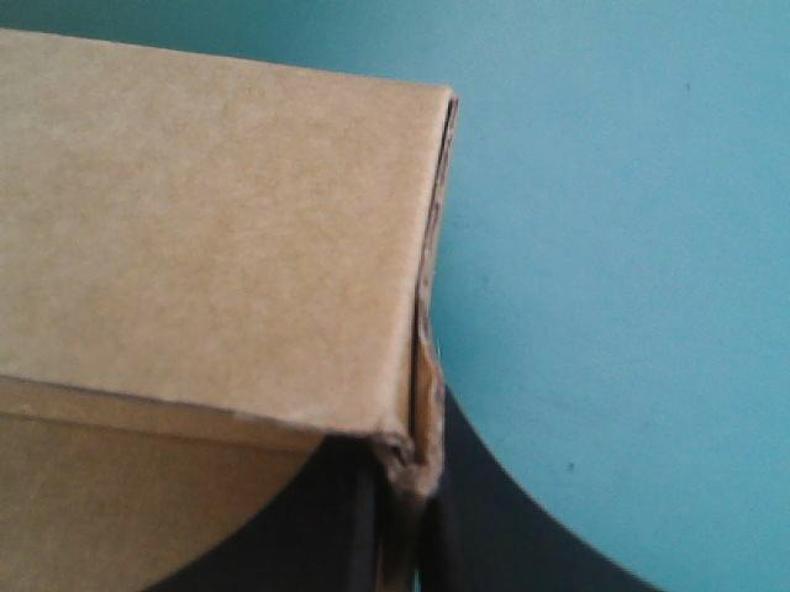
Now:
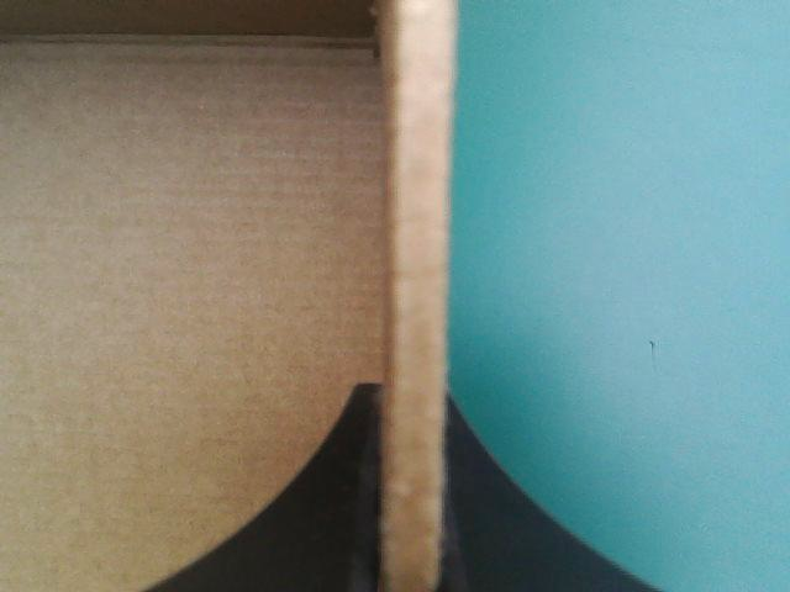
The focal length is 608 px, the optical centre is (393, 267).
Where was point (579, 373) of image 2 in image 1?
[605, 112]
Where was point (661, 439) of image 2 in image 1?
[678, 184]
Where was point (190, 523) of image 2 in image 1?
[315, 192]
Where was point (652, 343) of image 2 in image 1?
[684, 85]
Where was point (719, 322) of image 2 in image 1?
[754, 68]
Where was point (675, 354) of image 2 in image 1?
[706, 98]
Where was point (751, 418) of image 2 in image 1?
[765, 166]
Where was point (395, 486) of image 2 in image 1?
moved
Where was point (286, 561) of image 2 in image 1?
on the gripper
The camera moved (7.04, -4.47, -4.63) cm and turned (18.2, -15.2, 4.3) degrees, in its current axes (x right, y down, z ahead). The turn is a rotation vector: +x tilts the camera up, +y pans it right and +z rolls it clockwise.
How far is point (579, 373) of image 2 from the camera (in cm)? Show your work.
Match in image 1: (605, 112)
Lens distortion: small
Without the rotation = (605, 112) rotated by (-18.2, 15.2, -4.3) degrees = (791, 278)
Parallax in x = 791 − 579 = 212 px
Pixels from centre = 791 − 393 = 398 px
Depth = (focal length × move right − pixels from centre × move ahead) ÷ parallax = (608 × 7.04 − 398 × (-4.63)) ÷ 212 = (4280.32 − (-1842.74)) ÷ 212 = 6123.06 ÷ 212 = 28.9 cm
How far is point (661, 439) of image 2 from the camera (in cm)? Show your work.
Match in image 1: (678, 184)
Lens distortion: small
Without the rotation = (678, 184) rotated by (-18.2, 15.2, -4.3) degrees = (909, 350)
Parallax in x = 909 − 661 = 248 px
Pixels from centre = 909 − 393 = 516 px
Depth = (focal length × move right − pixels from centre × move ahead) ÷ parallax = (608 × 7.04 − 516 × (-4.63)) ÷ 248 = (4280.32 − (-2389.08)) ÷ 248 = 6669.4 ÷ 248 = 26.9 cm
